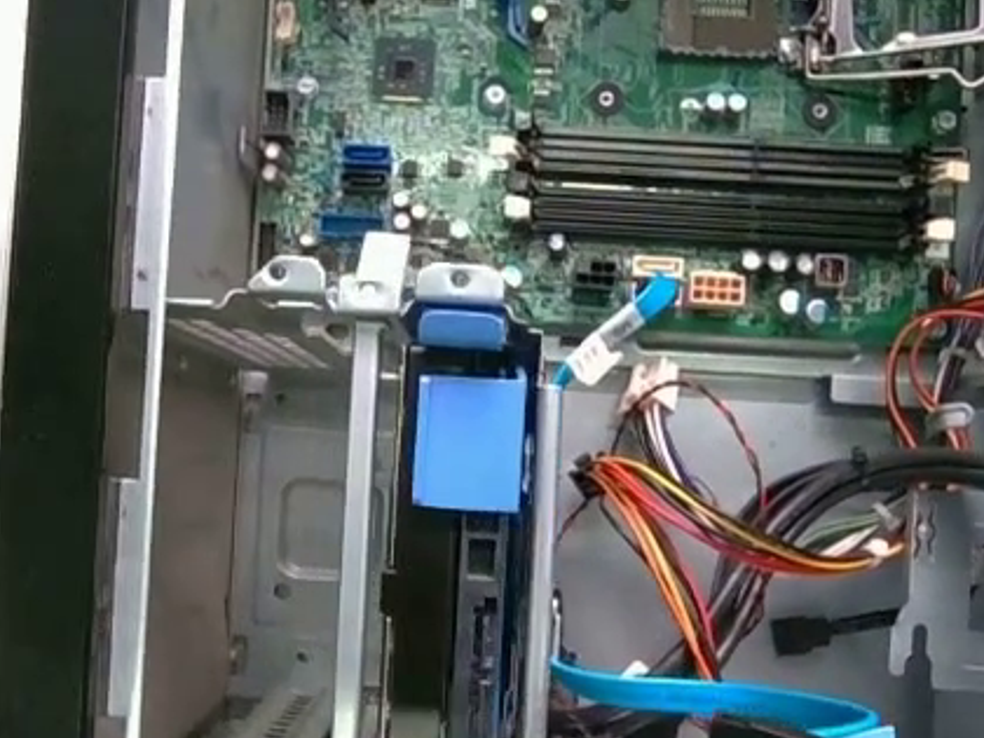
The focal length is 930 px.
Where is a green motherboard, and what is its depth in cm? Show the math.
Pixel: (544, 45)
Edge pixels: (269, 94), (960, 109)
Apparent span = sqrt((960 - 269)^2 + (109 - 94)^2) = 691 px
Real span: about 24.3 cm
Distance = focal length * real span / apparent span = 930 * 24.3 / 691 = 32.7 cm
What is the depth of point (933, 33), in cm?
32.0
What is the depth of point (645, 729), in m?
0.271
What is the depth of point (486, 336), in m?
0.181
